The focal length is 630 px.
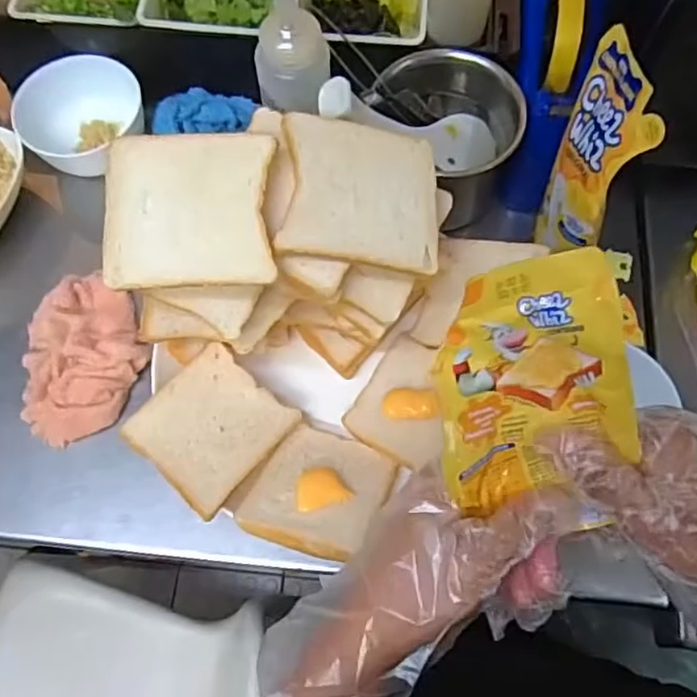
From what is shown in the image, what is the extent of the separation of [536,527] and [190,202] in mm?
248

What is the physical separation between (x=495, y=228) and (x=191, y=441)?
0.331 meters

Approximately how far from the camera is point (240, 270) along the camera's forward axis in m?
0.346

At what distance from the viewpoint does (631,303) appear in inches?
19.86

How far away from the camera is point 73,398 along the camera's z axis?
0.472 m

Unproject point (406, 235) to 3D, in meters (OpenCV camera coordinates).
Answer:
(0.035, -0.067, 0.375)

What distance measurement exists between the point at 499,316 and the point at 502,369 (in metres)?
0.028

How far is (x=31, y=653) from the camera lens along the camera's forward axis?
75.4 cm

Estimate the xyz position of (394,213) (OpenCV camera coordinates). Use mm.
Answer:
(27, -81, 374)

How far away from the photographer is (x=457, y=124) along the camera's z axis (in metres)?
0.502

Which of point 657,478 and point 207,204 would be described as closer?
point 657,478

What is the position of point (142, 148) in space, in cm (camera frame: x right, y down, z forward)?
(-11.5, -11.2, 35.1)

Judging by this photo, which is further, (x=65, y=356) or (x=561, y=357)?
(x=65, y=356)

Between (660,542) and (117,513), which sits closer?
(660,542)

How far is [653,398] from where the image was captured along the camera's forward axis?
44.1 cm

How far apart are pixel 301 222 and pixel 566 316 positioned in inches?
6.34

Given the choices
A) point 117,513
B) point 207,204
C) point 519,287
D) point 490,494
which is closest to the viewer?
point 519,287

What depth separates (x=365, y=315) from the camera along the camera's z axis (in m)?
0.409

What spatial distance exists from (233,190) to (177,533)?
24.6 centimetres

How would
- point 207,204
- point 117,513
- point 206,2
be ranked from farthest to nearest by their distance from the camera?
1. point 206,2
2. point 117,513
3. point 207,204

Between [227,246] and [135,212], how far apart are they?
0.186ft

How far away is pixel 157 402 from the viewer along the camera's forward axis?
413 millimetres

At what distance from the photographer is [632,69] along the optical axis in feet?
1.253
